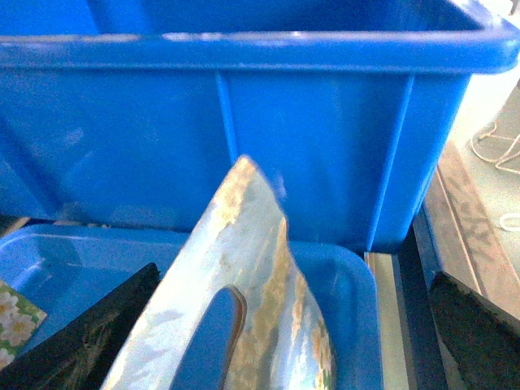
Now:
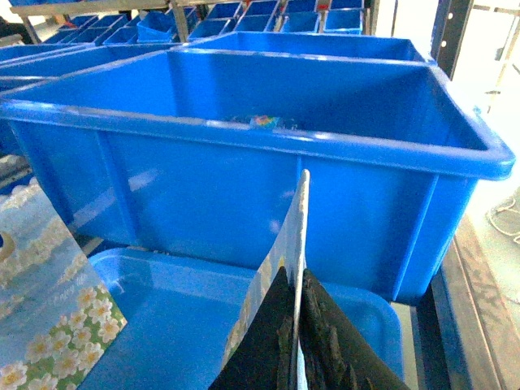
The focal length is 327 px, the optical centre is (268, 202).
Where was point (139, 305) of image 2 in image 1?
[65, 290]
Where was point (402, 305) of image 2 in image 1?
[382, 255]
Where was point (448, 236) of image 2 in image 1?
[431, 163]
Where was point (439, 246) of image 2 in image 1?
[419, 178]
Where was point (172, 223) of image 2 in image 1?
[87, 187]
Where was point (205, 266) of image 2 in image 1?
[140, 235]
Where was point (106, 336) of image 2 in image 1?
[16, 338]
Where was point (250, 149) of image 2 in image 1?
[151, 70]
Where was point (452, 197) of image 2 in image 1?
[434, 107]
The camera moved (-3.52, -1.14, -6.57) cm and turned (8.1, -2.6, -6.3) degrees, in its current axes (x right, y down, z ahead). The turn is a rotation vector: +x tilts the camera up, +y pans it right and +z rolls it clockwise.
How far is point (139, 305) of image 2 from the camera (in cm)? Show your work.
In image 1: (65, 290)
Lens distortion: small
Without the rotation = (65, 290) rotated by (-8.1, 2.6, 6.3) degrees = (66, 316)
Shift in x = 66 - 139 = -73 px
Pixels from centre = 66 - 268 = -202 px
Depth = (focal length * move right - pixels from centre * move ahead) / shift = (327 * (-3.52) - (-202) * (-6.57)) / (-73) = (-1151.04 - 1327.14) / (-73) = -2478.18 / (-73) = 33.9 cm
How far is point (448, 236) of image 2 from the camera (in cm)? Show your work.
In image 1: (431, 163)
Lens distortion: small
Without the rotation = (431, 163) rotated by (-8.1, 2.6, 6.3) degrees = (450, 228)
Shift in y = 228 - 236 = -8 px, too small to triangulate
Depth by eye ~ 25.8 cm
